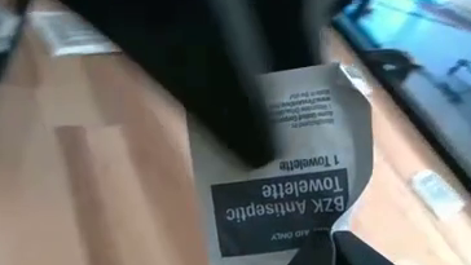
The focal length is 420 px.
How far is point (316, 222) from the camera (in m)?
0.110
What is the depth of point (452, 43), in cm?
374.8
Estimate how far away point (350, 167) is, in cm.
10.9
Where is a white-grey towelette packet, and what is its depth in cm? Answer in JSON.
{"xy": [290, 175], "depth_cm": 10.9}
